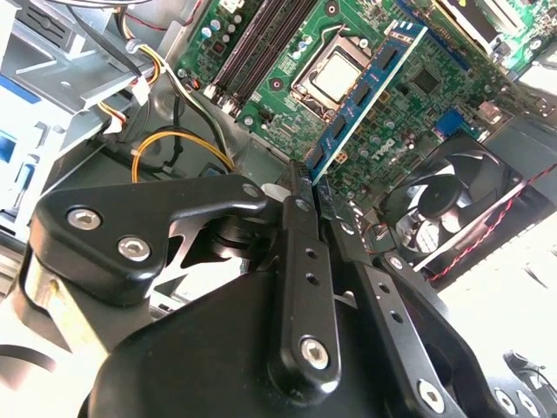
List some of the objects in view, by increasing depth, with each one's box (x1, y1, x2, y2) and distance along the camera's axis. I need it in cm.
1. black cooling fan: [381, 133, 522, 266], 24.6 cm
2. yellow cable: [97, 101, 127, 124], 25.1 cm
3. yellow cable: [131, 131, 234, 183], 29.7 cm
4. green computer motherboard: [178, 0, 557, 210], 30.0 cm

